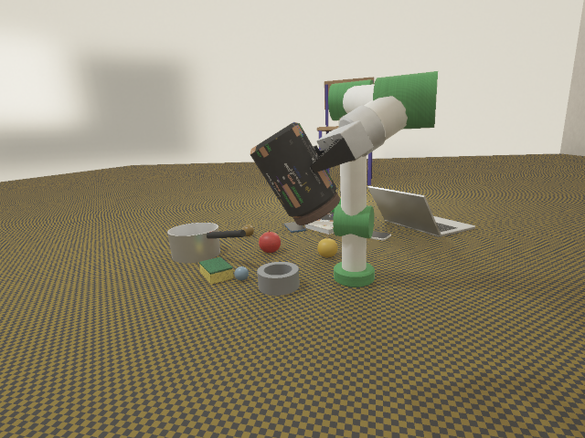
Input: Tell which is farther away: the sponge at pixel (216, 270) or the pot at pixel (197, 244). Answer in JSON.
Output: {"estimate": "pot"}
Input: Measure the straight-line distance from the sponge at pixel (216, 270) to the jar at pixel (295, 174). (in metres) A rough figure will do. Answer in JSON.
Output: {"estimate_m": 0.54}
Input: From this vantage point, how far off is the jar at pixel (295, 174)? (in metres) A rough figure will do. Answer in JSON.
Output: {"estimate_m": 0.45}
